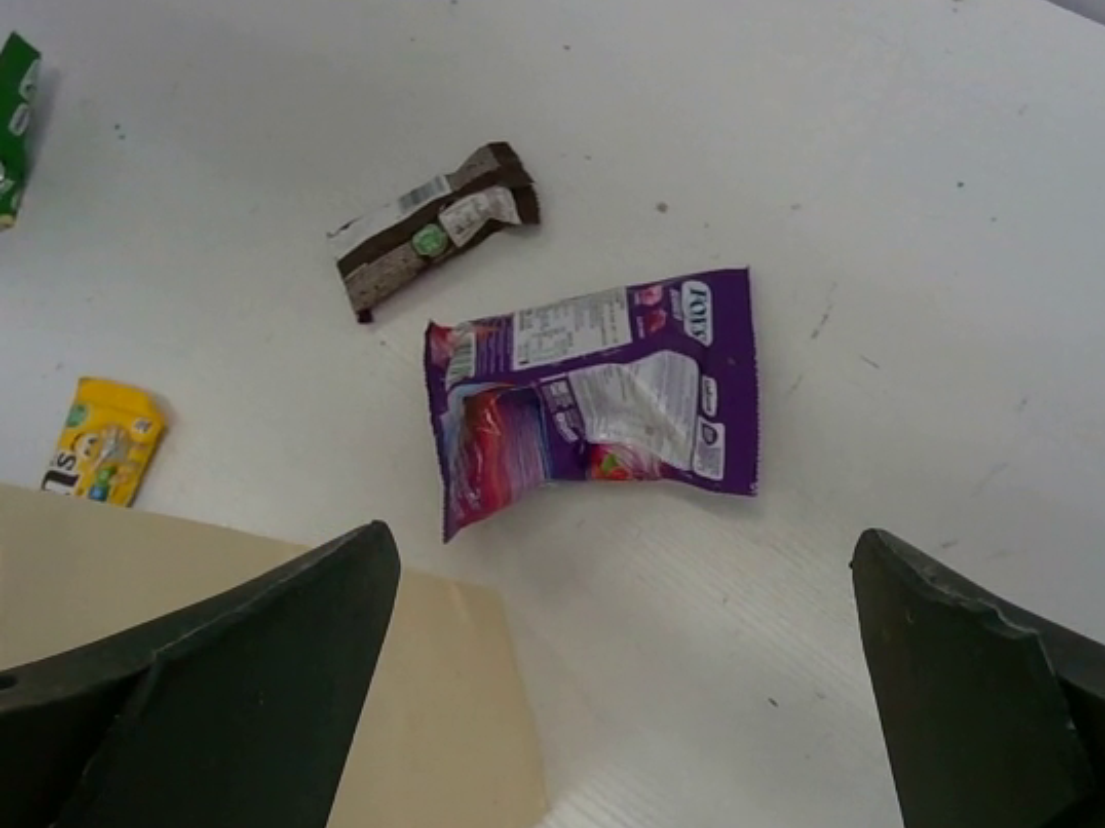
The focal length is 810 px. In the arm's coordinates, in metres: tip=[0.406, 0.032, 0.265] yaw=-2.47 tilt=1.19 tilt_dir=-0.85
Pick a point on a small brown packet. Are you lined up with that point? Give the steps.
Small brown packet: pixel (448, 214)
Going straight down, the gripper lands at: (714, 645)
Gap right in the picture: about -0.139 m
Gap up in the picture: about 0.228 m
Picture right, in the arm's axes = (cos(yaw), sin(yaw)) = (cos(-2.47), sin(-2.47)) = (-0.783, -0.622)
Picture up, in the arm's axes = (-sin(yaw), cos(yaw)) = (0.622, -0.783)
Move = gap right * picture right + gap up * picture up = -0.139 * (-0.783, -0.622) + 0.228 * (0.622, -0.783) = (0.251, -0.092) m
Target = tip + move = (0.406, 0.032) + (0.251, -0.092) = (0.657, -0.060) m
Length of the move = sqrt(0.251^2 + (-0.092)^2) = 0.267 m
Lined up (within 0.02 m)? 0.267 >= 0.02, so no
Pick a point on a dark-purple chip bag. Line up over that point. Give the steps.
Dark-purple chip bag: pixel (623, 383)
Going straight down, the gripper lands at: (714, 645)
Gap right in the picture: about -0.036 m
Gap up in the picture: about 0.113 m
Picture right, in the arm's axes = (cos(yaw), sin(yaw)) = (cos(-2.47), sin(-2.47)) = (-0.783, -0.622)
Picture up, in the arm's axes = (-sin(yaw), cos(yaw)) = (0.622, -0.783)
Move = gap right * picture right + gap up * picture up = -0.036 * (-0.783, -0.622) + 0.113 * (0.622, -0.783) = (0.098, -0.066) m
Target = tip + move = (0.406, 0.032) + (0.098, -0.066) = (0.504, -0.034) m
Length of the move = sqrt(0.098^2 + (-0.066)^2) = 0.118 m
Lined up before moving (within 0.02 m)? 0.118 >= 0.02, so no
